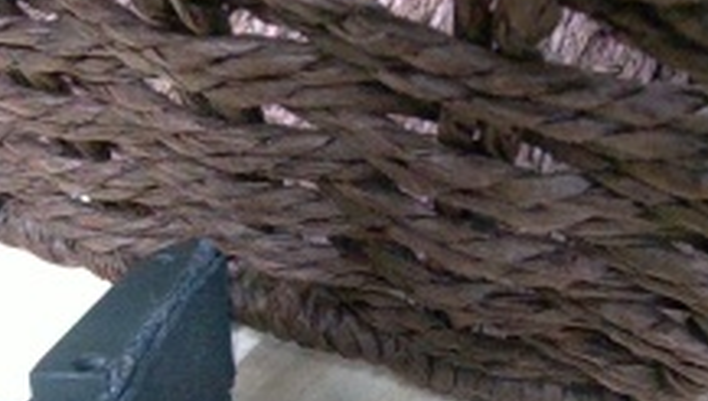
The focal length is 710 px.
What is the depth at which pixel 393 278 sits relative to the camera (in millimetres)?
75

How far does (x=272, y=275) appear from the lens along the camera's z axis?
0.087 meters

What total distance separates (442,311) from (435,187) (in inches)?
0.86

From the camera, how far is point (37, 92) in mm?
75

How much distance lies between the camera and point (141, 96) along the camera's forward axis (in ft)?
0.226

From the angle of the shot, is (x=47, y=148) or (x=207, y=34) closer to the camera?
(x=207, y=34)

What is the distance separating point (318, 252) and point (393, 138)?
0.021m

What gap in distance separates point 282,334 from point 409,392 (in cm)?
2.4

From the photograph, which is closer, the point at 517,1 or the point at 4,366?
the point at 517,1

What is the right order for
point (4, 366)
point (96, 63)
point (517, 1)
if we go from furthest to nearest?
point (4, 366), point (96, 63), point (517, 1)

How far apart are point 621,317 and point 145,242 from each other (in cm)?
5.7

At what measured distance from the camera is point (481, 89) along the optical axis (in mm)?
53

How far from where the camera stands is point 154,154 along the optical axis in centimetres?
7.5

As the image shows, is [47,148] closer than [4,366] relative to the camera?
Yes

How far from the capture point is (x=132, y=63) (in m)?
0.066

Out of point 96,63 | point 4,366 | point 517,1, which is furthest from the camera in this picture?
point 4,366

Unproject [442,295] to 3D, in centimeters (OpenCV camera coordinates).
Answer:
(0.9, 1.0, 7.3)

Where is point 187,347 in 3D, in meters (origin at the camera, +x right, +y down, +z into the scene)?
(-0.017, 0.015, 0.074)

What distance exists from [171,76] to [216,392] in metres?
0.038

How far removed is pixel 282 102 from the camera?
0.205 ft

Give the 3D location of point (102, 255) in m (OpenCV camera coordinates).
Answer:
(-0.033, 0.007, 0.095)

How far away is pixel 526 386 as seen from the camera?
0.266 feet
